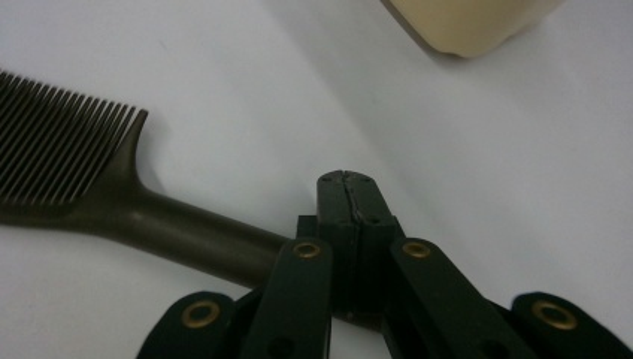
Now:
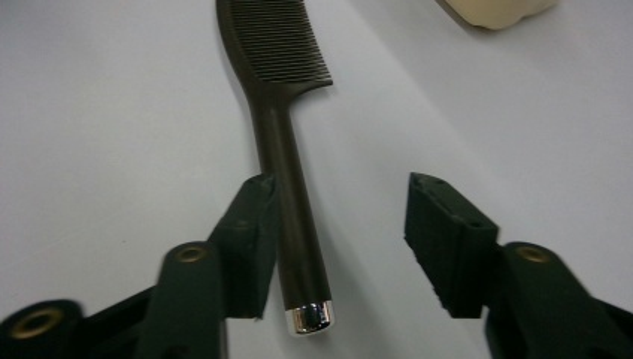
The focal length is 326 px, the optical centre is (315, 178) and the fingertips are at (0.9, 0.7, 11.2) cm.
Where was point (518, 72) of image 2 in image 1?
[496, 113]
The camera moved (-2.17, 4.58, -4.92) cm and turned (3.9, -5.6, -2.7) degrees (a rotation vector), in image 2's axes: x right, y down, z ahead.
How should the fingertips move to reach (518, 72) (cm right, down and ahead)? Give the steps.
In image 1: (496, 113)
Lens distortion: small
With the camera's turn undone = (496, 113) rotated by (-3.9, 5.6, 2.7) degrees = (541, 142)
Shift in y = 142 − 72 = 70 px
Pixels from centre = 142 − 178 = -36 px
Depth = (focal length × move down − pixels from centre × move ahead) ÷ shift = (326 × 4.58 − (-36) × (-4.92)) ÷ 70 = (1493.08 − 177.12) ÷ 70 = 1315.96 ÷ 70 = 18.8 cm
Right of the camera ≈ 11.9 cm
Down from the camera ≈ -6.2 cm
Offset = (right, down, depth) − fingertips = (11.9, -6.2, 18.8) − (0.9, 0.7, 11.2) = (11.0, -6.9, 7.6) cm
If I closed now, would that point be between the fingertips? no
